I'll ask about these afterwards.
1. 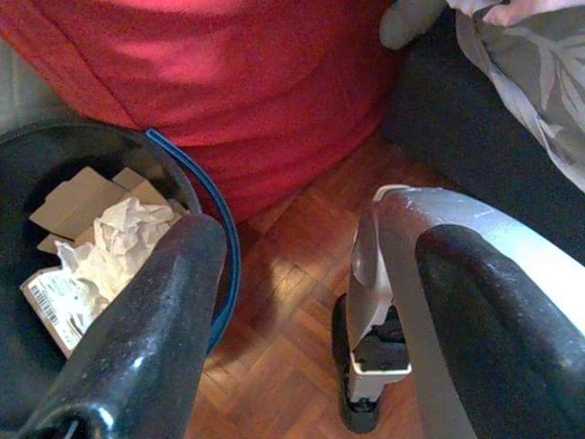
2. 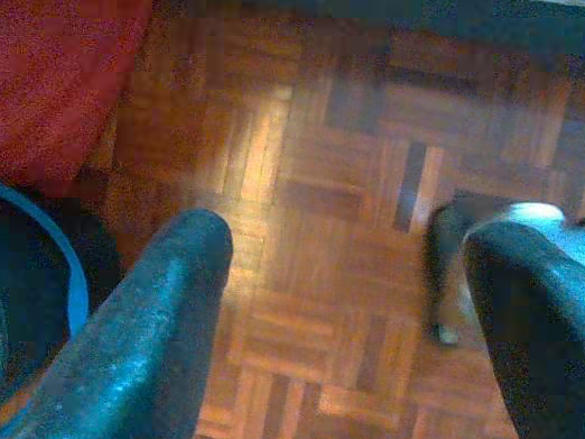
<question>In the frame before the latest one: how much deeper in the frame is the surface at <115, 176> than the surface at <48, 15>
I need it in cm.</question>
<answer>The distance from the camera to the surface at <115, 176> minus the distance to the surface at <48, 15> comes out to 21.7 cm.</answer>
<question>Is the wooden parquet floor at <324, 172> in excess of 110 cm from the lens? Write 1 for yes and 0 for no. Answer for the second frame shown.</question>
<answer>0</answer>
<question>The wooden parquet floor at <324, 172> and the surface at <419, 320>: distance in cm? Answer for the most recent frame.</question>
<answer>In the real scene, the wooden parquet floor at <324, 172> and the surface at <419, 320> are separated by 25.0 cm, point to point.</answer>
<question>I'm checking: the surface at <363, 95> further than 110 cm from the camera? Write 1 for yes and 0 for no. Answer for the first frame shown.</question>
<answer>0</answer>
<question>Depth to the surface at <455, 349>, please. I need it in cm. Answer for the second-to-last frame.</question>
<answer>The surface at <455, 349> is at a depth of 8.1 cm.</answer>
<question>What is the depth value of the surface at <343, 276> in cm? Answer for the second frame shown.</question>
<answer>The photo places the surface at <343, 276> at a depth of 64.1 cm.</answer>
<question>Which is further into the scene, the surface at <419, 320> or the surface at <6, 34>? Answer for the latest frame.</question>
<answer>Given the surface at <419, 320> and the surface at <6, 34>, the farther one from the lens is the surface at <419, 320>.</answer>
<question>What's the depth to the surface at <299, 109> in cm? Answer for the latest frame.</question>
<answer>From where the picture was taken, the surface at <299, 109> is about 62.3 cm away.</answer>
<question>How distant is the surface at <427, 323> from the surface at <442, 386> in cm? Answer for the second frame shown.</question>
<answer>As the crow flies, the surface at <442, 386> to the surface at <427, 323> is 9.6 cm.</answer>
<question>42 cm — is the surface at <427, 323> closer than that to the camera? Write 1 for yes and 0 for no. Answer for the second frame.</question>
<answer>0</answer>
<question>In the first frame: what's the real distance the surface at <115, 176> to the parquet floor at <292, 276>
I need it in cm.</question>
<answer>The straight-line distance between the surface at <115, 176> and the parquet floor at <292, 276> is 29.6 cm.</answer>
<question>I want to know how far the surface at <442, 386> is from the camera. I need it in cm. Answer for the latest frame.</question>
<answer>As far as I can tell, the surface at <442, 386> is 64.1 cm from the camera.</answer>
